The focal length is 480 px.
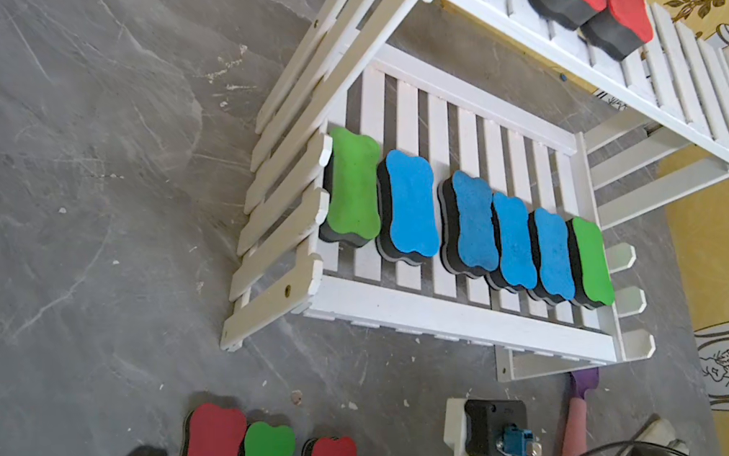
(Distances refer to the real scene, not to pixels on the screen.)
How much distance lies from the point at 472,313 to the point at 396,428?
158 mm

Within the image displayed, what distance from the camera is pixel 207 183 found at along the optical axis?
1.381 ft

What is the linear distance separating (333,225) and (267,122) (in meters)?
0.192

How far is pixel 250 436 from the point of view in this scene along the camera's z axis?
358 mm

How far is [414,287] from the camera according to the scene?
0.328 m

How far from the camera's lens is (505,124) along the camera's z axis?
17.10 inches

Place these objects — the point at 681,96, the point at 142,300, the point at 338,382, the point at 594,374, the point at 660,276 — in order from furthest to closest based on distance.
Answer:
the point at 660,276 → the point at 594,374 → the point at 338,382 → the point at 142,300 → the point at 681,96

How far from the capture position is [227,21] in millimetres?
487

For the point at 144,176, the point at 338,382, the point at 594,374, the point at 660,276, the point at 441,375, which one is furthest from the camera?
the point at 660,276

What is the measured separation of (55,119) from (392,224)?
0.895 ft

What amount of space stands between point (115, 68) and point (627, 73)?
0.393 m

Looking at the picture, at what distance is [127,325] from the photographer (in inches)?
14.12

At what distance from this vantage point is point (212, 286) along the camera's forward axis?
1.298ft

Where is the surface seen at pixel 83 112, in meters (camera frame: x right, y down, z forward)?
(-0.221, -0.086, 0.389)

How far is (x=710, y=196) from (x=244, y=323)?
0.863m

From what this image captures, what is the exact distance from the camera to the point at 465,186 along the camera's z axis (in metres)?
0.357

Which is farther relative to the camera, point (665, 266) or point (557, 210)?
point (665, 266)

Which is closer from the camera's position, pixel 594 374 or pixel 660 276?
pixel 594 374

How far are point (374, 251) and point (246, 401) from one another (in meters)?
0.158

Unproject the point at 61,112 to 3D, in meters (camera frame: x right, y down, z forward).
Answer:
(-0.233, -0.085, 0.382)

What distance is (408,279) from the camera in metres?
0.328

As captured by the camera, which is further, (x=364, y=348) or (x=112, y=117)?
(x=364, y=348)

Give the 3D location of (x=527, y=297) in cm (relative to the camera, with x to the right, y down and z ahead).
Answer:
(13.1, 5.1, 37.9)
